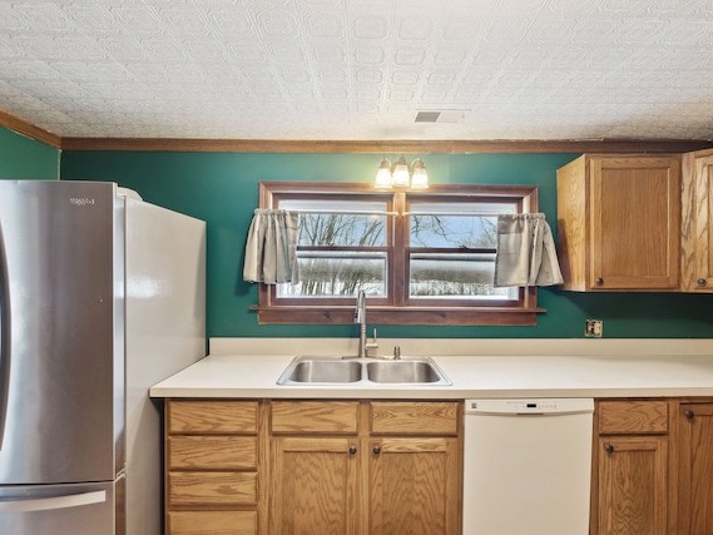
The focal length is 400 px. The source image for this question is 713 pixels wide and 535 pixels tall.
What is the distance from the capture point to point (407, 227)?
8.28 feet

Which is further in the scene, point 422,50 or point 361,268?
point 361,268

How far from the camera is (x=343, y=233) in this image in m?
2.58

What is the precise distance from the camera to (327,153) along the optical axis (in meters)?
2.51

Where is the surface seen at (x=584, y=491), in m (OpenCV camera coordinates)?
(1.02, 1.00, 1.75)

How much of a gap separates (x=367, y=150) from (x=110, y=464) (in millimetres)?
2009

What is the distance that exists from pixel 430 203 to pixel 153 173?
1743mm

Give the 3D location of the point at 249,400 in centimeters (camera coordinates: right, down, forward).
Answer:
(-47, 60, 182)

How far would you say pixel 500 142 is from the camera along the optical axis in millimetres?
2455

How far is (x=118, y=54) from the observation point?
1.55 metres

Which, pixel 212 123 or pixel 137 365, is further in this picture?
pixel 212 123

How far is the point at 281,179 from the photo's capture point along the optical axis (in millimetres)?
2521

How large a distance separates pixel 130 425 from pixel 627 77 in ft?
8.14

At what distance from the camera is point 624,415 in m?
1.77

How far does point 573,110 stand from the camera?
6.50ft

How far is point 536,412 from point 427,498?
620 millimetres

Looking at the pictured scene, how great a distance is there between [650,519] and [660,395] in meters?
0.57

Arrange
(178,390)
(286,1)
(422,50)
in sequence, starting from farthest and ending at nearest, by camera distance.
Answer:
(178,390) > (422,50) > (286,1)

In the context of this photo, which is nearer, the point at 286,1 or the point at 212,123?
the point at 286,1

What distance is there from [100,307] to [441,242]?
1.84 meters

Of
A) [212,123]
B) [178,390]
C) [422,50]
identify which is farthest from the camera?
[212,123]

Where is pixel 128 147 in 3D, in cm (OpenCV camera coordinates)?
(-140, -74, 253)

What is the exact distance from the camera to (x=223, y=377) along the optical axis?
196cm
